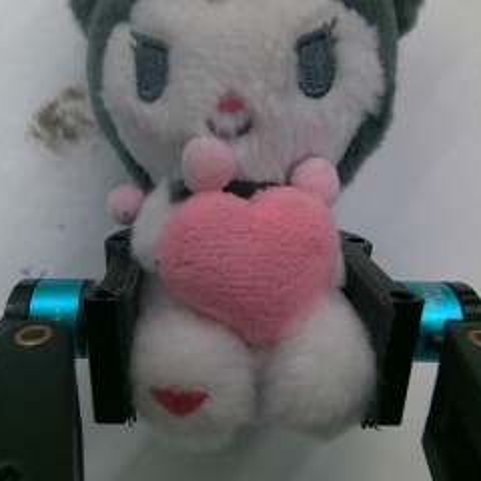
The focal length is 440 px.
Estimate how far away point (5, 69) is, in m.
0.137
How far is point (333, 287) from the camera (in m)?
0.084
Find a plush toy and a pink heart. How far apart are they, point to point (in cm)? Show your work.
Plush toy: pixel (241, 85), depth: about 7.9 cm
Pink heart: pixel (247, 251), depth: about 7.3 cm
Gap across the image: about 3.0 cm
Depth gap = 7.9 - 7.3 = 0.6 cm
Total distance = sqrt(gap across the image^2 + depth gap^2) = sqrt(3.0^2 + 0.6^2) = 3.1 cm
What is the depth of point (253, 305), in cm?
7.3
